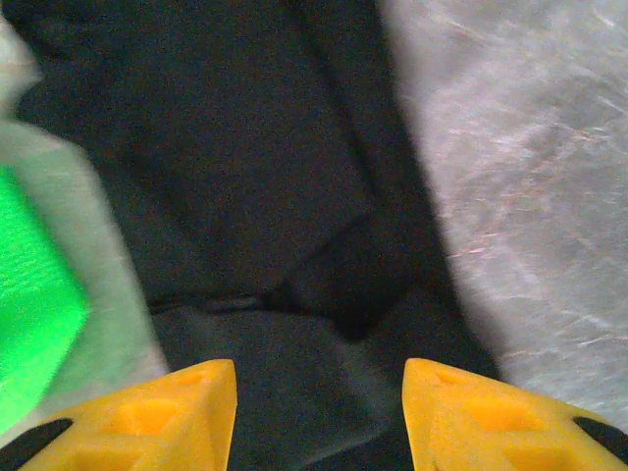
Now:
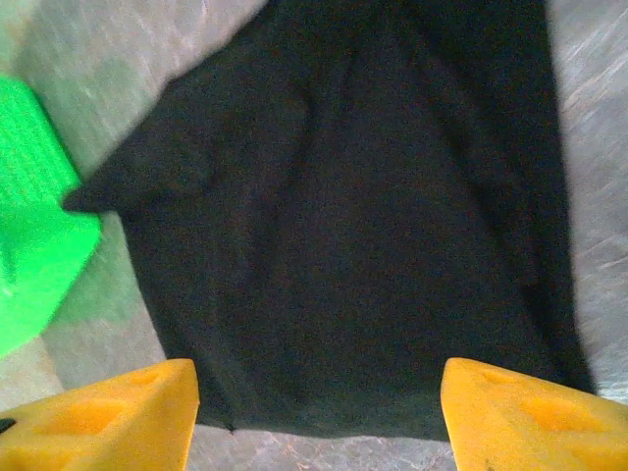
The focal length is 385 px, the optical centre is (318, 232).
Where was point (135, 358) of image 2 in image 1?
hidden
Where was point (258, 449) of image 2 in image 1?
out of view
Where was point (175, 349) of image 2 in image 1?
hidden
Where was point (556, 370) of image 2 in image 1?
hidden
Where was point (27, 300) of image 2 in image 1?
[17, 385]
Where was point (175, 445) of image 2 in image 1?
on the gripper
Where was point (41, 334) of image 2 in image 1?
[39, 405]
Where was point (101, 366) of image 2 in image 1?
hidden
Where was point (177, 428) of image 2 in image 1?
on the gripper
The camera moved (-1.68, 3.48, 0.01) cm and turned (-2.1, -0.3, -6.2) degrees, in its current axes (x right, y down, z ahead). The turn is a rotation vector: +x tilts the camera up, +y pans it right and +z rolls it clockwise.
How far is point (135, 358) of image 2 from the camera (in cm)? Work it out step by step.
In image 1: hidden, so can't triangulate
Estimated depth ≈ 40.5 cm
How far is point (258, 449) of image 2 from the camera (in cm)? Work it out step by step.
In image 1: out of view, so can't triangulate
Estimated depth ≈ 31.8 cm
